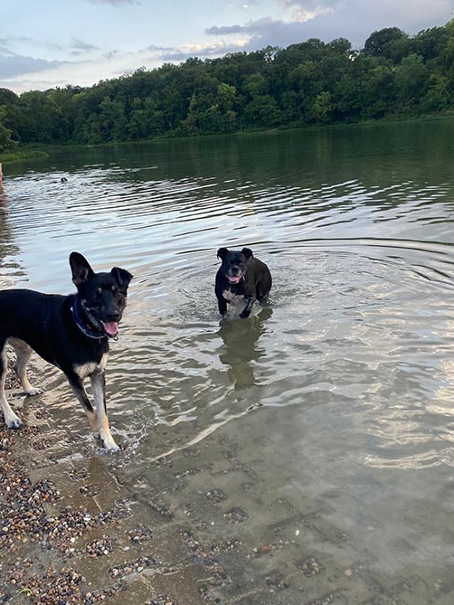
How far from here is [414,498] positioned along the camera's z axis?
13.6 ft

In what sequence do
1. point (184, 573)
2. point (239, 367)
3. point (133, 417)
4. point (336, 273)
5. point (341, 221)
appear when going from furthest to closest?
point (341, 221) → point (336, 273) → point (239, 367) → point (133, 417) → point (184, 573)

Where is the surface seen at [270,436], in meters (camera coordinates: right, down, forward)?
(0.47, 1.43, 5.20)

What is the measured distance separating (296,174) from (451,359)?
876 inches

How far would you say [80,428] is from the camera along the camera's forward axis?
5.65 meters

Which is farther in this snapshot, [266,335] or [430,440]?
[266,335]

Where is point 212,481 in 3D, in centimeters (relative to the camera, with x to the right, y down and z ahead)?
(-13, 167, 452)

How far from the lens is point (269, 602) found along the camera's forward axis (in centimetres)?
326

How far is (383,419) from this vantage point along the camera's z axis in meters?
5.32

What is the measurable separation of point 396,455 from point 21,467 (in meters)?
3.74

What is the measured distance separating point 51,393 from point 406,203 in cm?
1419

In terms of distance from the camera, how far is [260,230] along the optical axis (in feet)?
50.1

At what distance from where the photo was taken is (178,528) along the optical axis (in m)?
3.97

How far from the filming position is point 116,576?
3.46 m

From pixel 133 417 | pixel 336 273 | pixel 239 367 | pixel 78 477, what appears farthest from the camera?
pixel 336 273

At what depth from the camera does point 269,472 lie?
15.1 feet

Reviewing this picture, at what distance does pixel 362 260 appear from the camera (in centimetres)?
1106

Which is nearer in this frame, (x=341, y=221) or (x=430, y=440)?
(x=430, y=440)

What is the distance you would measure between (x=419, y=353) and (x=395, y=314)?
1.45m

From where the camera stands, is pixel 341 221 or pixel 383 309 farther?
pixel 341 221

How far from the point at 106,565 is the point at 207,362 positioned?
148 inches

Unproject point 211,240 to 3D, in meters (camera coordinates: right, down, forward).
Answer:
(-0.47, -1.87, 14.42)

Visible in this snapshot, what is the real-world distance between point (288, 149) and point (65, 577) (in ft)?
151
